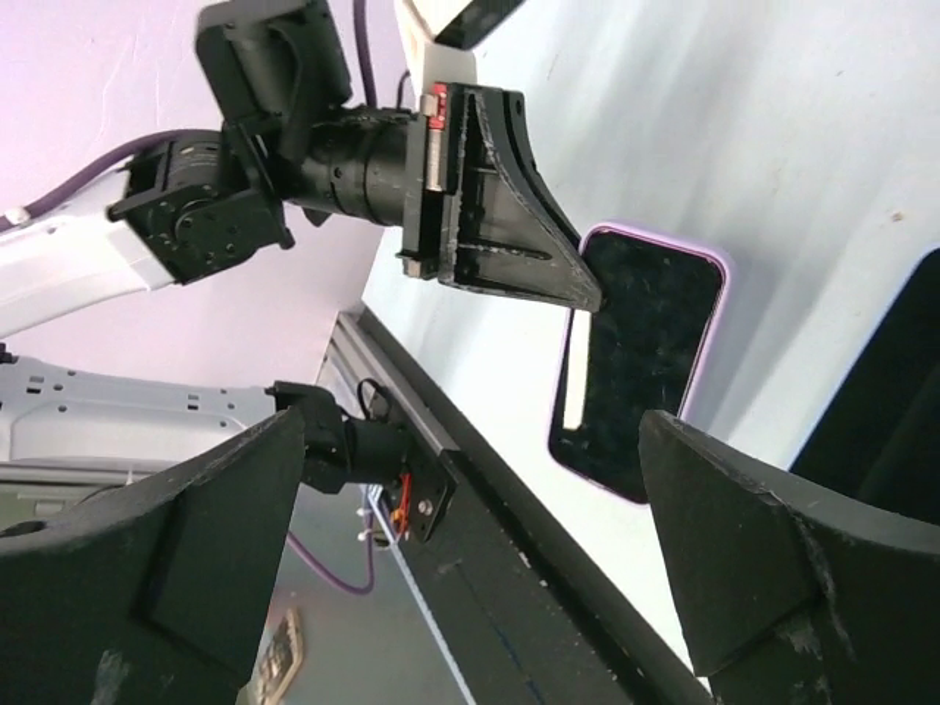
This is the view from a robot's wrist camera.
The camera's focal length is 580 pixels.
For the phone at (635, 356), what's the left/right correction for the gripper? Right 8.1 centimeters.
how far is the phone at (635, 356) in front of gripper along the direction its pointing About 10.0 centimeters.
